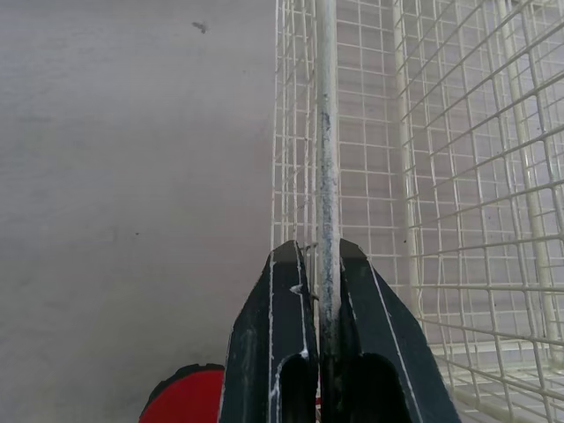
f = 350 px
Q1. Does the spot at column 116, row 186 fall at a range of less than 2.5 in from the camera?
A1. No

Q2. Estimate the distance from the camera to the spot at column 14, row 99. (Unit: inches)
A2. 5.9

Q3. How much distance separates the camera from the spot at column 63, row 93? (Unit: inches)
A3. 6.1

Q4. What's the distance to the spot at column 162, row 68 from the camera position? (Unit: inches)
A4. 6.6

